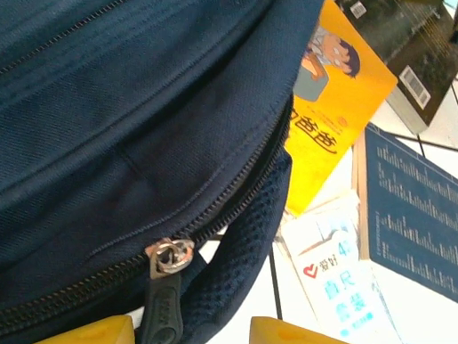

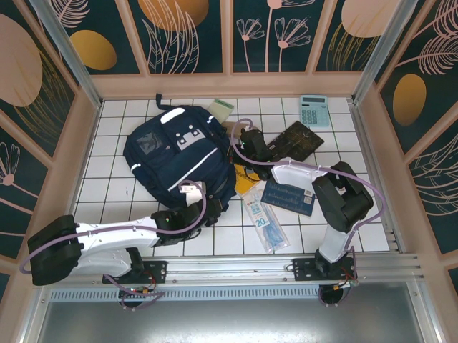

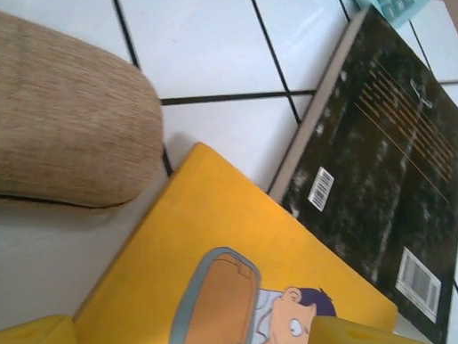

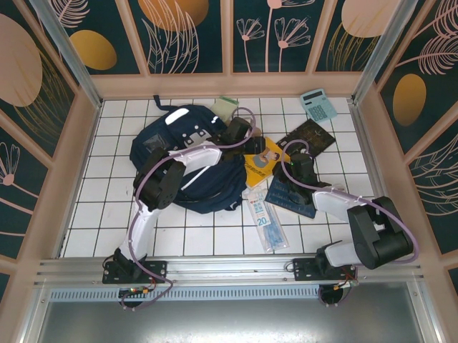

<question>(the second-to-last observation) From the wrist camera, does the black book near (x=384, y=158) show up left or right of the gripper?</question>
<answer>Hmm, right.</answer>
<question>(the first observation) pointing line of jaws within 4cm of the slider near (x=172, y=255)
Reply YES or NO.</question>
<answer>YES</answer>
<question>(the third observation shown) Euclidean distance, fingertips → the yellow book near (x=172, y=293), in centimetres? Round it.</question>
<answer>The yellow book near (x=172, y=293) is 5cm away.</answer>
